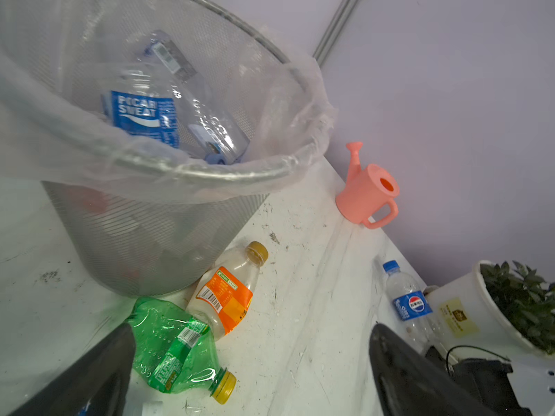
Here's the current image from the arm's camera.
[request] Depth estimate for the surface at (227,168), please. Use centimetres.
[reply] 12.8 centimetres
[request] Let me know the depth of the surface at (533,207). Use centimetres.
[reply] 53.8 centimetres
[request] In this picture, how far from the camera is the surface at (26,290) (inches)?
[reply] 10.1 inches
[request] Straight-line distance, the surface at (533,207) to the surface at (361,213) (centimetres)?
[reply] 32.4 centimetres
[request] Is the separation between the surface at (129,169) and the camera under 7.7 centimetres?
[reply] no
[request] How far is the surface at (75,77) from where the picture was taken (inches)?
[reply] 8.7 inches
